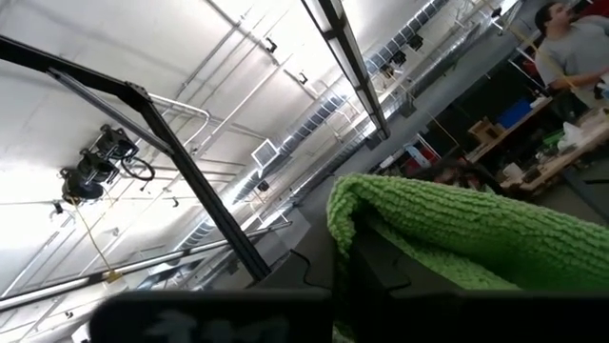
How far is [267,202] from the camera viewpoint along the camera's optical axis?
16.740ft

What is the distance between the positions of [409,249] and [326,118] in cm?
484.9

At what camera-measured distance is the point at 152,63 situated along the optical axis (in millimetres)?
2449

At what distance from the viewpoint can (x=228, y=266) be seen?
16.801 feet

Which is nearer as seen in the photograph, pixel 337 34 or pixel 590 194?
pixel 590 194

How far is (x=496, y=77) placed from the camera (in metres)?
4.62

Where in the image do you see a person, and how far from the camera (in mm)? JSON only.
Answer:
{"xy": [574, 48], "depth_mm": 2300}

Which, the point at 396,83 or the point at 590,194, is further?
the point at 396,83

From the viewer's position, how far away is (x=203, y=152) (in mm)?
3756

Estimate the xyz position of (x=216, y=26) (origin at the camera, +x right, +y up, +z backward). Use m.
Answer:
(-0.751, 1.240, -2.578)

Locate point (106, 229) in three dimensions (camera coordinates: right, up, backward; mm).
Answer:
(-2274, -633, -3476)

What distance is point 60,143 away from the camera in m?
2.46

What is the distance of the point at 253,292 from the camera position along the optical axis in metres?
0.04

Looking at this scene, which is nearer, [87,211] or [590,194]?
[590,194]

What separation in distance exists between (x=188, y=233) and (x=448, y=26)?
501.0cm

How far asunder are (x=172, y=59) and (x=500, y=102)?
14.614 ft

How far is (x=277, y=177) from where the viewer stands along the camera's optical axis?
518.9 cm

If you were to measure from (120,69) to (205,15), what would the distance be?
0.77 metres
